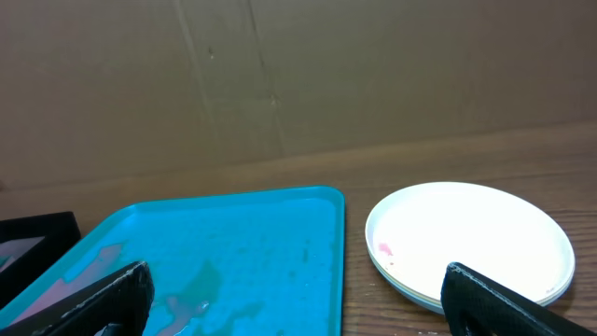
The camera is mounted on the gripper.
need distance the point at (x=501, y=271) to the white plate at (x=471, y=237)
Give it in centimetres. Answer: approximately 5.0 cm
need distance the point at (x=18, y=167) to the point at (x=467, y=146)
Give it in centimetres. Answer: approximately 107.1 cm
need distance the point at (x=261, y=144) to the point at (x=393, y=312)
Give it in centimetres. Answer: approximately 44.9 cm
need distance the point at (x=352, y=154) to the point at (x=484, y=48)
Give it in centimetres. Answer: approximately 28.8 cm
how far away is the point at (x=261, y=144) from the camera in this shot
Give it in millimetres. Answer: approximately 651 mm
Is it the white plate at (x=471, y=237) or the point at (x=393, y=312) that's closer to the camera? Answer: the point at (x=393, y=312)
